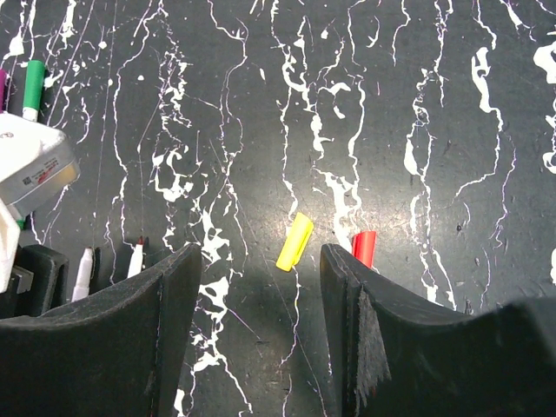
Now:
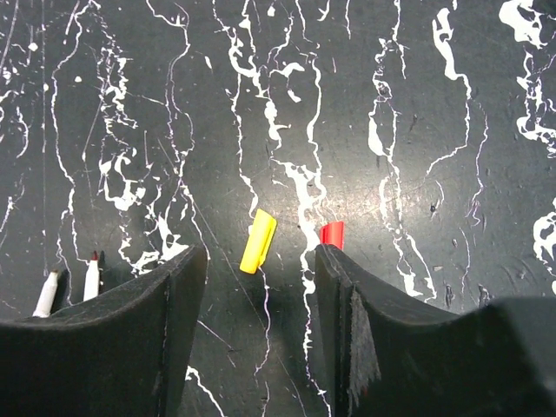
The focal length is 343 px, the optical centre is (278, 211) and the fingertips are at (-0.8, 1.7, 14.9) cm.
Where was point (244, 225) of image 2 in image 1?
[283, 226]
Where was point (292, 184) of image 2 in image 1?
[330, 193]
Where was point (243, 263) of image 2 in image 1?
[279, 261]
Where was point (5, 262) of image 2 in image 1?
[56, 239]
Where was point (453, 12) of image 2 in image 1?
[492, 51]
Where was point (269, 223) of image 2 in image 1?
[307, 227]
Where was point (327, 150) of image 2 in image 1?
[365, 165]
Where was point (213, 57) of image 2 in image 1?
[267, 70]
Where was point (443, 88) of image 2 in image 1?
[477, 119]
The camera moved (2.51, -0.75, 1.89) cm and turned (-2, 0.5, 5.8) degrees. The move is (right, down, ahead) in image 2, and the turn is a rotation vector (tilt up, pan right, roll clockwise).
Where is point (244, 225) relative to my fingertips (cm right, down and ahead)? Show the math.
Match in image 1: (283, 226)
Lens distortion: small
With the camera's turn undone = (283, 226) rotated by (2, -0.5, -5.8) degrees = (281, 214)
Parallax in x = 281 - 244 = 37 px
Pixels from centre = 281 - 278 = 3 px
Depth = (focal length × move right - pixels from centre × move ahead) / parallax = (343 × 2.51 - 3 × 1.89) / 37 = (860.93 - 5.67) / 37 = 855.26 / 37 = 23.1 cm
Right of the camera = (x - centre x) × depth / focal length = (244 - 278) × 23.1 / 343 = -2.3 cm
Down from the camera = (y - centre y) × depth / focal length = (225 - 211) × 23.1 / 343 = 0.9 cm
From the fingertips = (right, down, depth) - fingertips = (-2.3, 0.9, 23.1) - (-0.8, 1.7, 14.9) = (-1.5, -0.8, 8.2) cm
Between the fingers? no
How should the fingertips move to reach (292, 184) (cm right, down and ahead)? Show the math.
Match in image 1: (330, 193)
Lens distortion: small
With the camera's turn undone = (330, 193) rotated by (2, -0.5, -5.8) degrees = (324, 176)
Parallax in x = 324 - 292 = 32 px
Pixels from centre = 324 - 278 = 46 px
Depth = (focal length × move right - pixels from centre × move ahead) / parallax = (343 × 2.51 - 46 × 1.89) / 32 = (860.93 - 86.94) / 32 = 773.99 / 32 = 24.2 cm
Right of the camera = (x - centre x) × depth / focal length = (292 - 278) × 24.2 / 343 = 1.0 cm
Down from the camera = (y - centre y) × depth / focal length = (184 - 211) × 24.2 / 343 = -1.9 cm
From the fingertips = (right, down, depth) - fingertips = (1.0, -1.9, 24.2) - (-0.8, 1.7, 14.9) = (1.8, -3.6, 9.3) cm
Between the fingers? no
